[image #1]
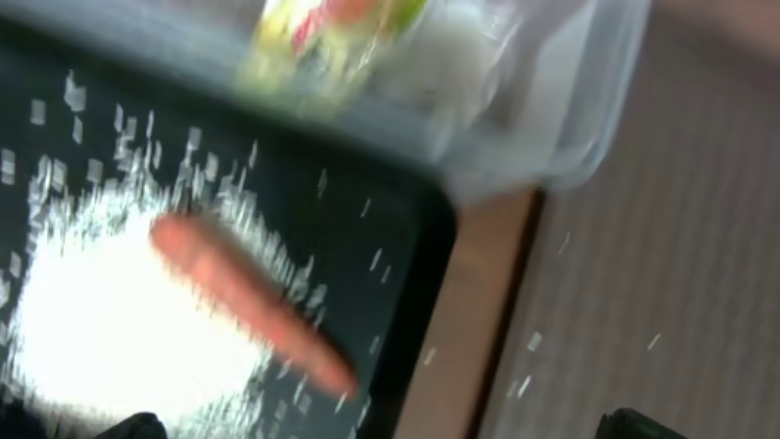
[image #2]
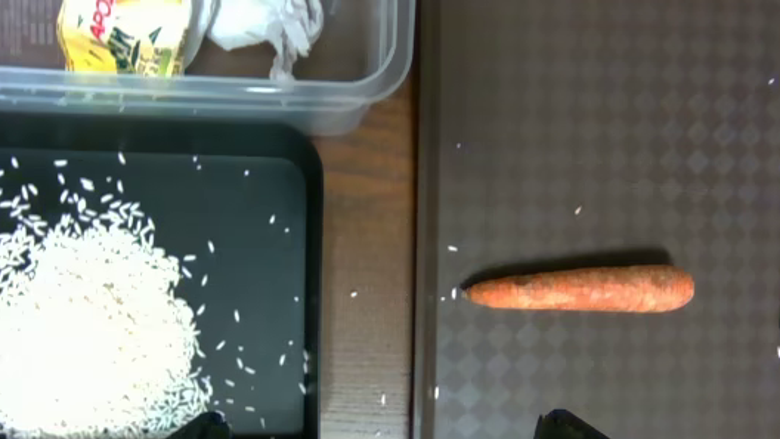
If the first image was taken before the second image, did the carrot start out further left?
yes
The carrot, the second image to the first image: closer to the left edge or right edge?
left edge
